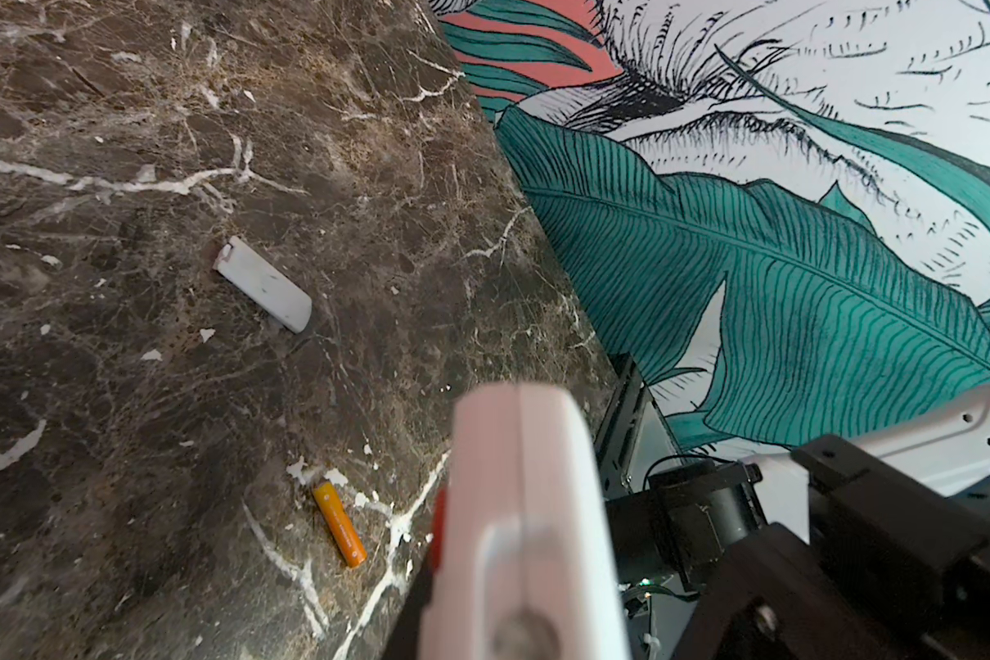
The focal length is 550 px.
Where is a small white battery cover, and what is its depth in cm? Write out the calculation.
Location: (262, 285)
Edges: (222, 249), (308, 322)
Apparent span = sqrt((308 - 222)**2 + (322 - 249)**2) = 113 px
True span ~ 6.1 cm
Depth = focal length * true span / apparent span = 550 * 6.1 / 113 = 29.7 cm
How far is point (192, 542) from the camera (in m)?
0.233
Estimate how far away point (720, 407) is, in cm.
73.9
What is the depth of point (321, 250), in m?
0.365
